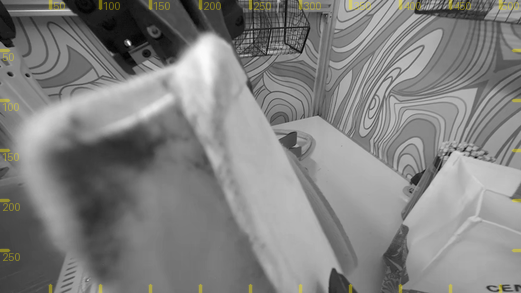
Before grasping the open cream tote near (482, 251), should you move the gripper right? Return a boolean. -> True
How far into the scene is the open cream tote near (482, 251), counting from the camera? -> ~204 mm
